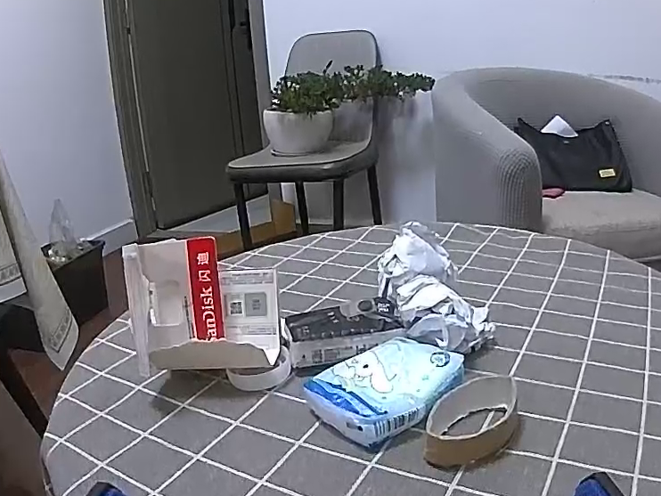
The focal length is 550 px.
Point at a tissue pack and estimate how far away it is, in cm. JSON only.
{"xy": [382, 383], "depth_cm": 28.8}
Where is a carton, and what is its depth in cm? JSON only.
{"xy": [195, 316], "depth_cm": 32.7}
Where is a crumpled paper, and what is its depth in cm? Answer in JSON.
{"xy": [431, 289], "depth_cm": 31.9}
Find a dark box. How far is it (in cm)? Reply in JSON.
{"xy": [338, 329], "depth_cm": 33.4}
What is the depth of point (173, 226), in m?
2.695
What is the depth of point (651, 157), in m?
1.253
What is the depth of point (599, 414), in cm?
26.7
